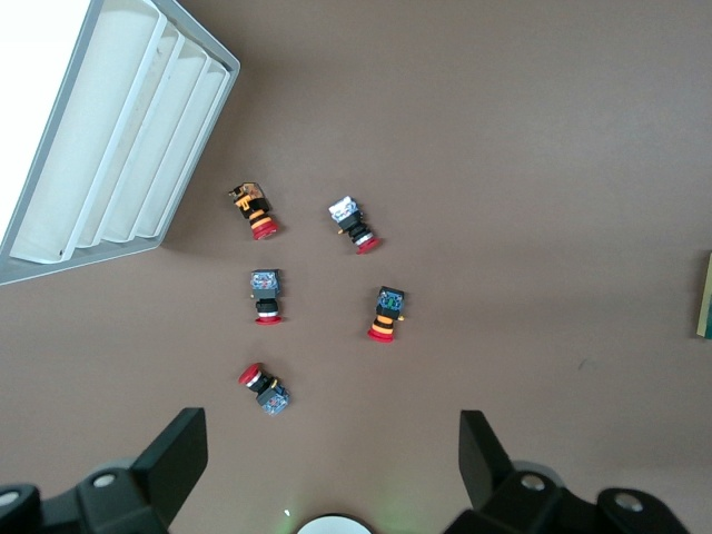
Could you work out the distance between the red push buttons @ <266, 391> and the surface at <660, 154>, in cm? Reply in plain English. It comes to 65.1 cm.
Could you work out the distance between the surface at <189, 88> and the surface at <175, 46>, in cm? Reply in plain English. It comes to 7.6 cm.
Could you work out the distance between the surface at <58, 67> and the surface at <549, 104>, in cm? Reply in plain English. It comes to 55.1 cm.
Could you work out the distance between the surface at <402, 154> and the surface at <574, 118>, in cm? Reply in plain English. It comes to 23.7 cm.
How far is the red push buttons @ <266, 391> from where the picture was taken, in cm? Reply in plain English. I'd estimate 64.7 cm.
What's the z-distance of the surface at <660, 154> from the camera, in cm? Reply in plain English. Somewhere near 58.4 cm.
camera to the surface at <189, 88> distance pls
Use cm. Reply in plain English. Estimated at 51.6 cm.
